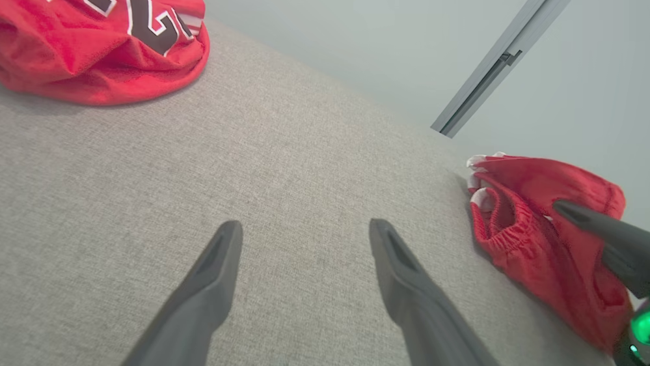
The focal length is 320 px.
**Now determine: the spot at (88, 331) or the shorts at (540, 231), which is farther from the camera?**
The shorts at (540, 231)

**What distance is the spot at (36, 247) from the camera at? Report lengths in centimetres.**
Around 13.4cm

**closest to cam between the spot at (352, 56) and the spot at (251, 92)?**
The spot at (251, 92)

